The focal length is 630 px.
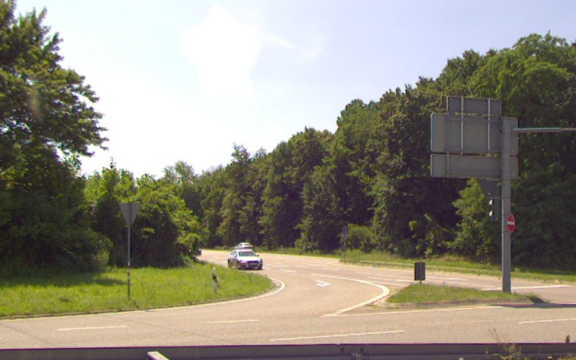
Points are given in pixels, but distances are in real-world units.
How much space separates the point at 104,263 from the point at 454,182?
135 feet

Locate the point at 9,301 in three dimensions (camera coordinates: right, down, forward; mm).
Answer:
(-7158, 3005, 16336)

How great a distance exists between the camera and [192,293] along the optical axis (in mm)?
20509

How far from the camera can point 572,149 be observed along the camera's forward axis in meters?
55.1

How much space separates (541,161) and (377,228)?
67.3 feet

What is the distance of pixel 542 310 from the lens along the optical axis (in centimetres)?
1515

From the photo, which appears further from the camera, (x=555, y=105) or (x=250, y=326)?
(x=555, y=105)

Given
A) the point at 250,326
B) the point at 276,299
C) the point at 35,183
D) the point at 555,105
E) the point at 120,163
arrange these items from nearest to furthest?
1. the point at 250,326
2. the point at 276,299
3. the point at 35,183
4. the point at 120,163
5. the point at 555,105

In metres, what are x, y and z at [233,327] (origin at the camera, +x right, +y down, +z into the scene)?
(-1.02, 2.69, 11.84)

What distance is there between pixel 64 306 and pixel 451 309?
32.4 ft

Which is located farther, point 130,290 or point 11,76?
point 11,76

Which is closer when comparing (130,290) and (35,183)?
(130,290)

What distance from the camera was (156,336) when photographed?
34.0 ft

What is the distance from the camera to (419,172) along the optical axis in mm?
63156

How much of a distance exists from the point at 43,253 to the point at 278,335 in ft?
53.3

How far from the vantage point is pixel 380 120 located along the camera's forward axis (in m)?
69.3

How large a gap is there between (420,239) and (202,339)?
174ft

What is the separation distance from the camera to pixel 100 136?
3053cm

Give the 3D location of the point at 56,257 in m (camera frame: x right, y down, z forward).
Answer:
(-8.95, 2.91, 24.64)

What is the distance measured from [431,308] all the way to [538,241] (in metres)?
37.0

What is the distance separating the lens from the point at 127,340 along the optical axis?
9991mm

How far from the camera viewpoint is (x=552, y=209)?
158ft

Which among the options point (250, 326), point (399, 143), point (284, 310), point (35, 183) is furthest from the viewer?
point (399, 143)
